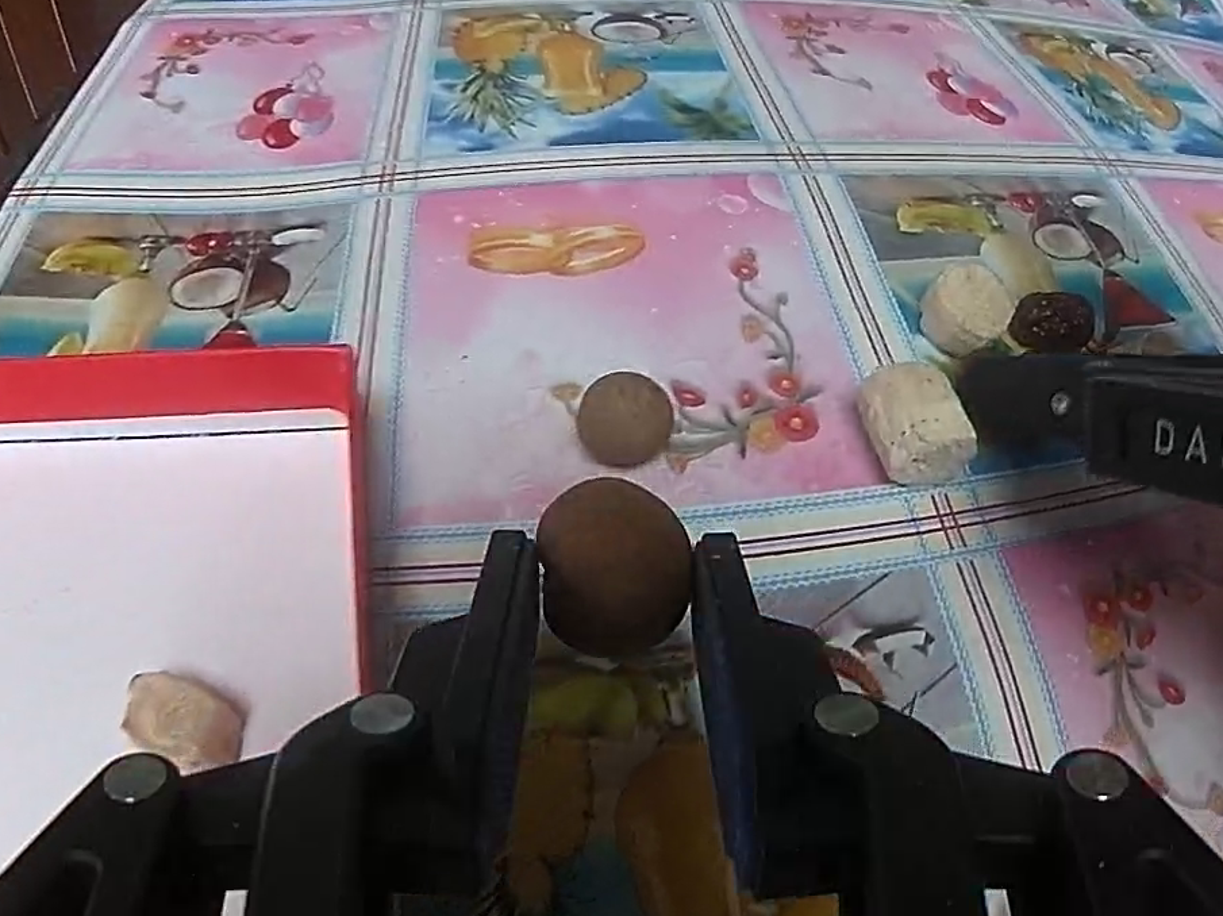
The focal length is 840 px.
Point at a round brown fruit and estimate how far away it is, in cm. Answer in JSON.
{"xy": [611, 545], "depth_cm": 11.2}
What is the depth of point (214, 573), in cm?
16.6
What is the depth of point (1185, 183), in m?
0.304
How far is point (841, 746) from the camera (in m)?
0.071
